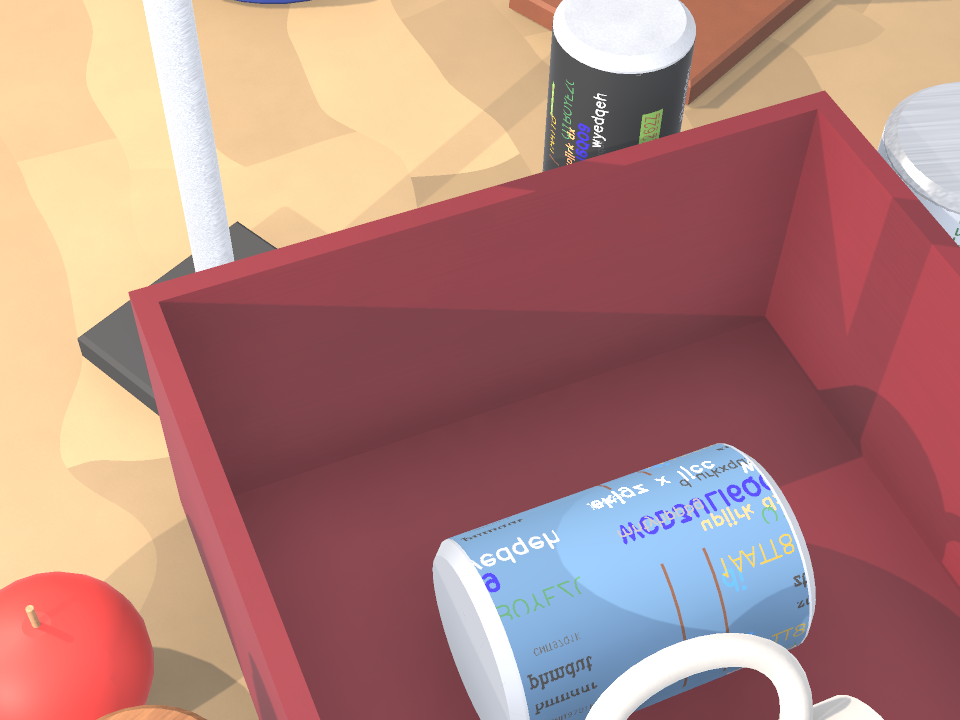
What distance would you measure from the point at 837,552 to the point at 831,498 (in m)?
0.024

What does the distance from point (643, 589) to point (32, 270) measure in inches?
12.69

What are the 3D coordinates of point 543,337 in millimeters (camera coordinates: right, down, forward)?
(24, -9, 573)

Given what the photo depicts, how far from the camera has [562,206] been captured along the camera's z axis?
0.520m

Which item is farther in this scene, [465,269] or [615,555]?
[465,269]

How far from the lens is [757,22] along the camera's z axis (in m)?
0.735

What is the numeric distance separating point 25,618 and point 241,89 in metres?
0.329

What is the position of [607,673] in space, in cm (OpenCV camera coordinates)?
(4.0, 9.7, 46.2)

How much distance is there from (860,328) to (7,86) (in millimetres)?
422

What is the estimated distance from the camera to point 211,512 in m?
0.424

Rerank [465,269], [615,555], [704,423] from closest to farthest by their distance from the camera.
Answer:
1. [615,555]
2. [465,269]
3. [704,423]

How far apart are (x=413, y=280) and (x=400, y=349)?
3.6cm

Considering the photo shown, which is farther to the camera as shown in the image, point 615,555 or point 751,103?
point 751,103

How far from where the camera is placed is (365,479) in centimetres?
57.3

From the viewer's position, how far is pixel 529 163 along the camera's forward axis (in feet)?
2.264

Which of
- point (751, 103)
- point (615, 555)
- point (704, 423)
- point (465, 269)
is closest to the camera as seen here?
point (615, 555)

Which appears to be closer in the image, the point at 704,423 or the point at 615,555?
the point at 615,555

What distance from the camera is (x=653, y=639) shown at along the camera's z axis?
46.5 centimetres

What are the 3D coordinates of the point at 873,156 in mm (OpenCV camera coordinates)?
(138, -71, 522)

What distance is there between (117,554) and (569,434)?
0.588ft

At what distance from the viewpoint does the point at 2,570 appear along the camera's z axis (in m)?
0.548

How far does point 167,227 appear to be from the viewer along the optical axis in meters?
0.660

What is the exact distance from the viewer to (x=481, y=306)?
21.37 inches
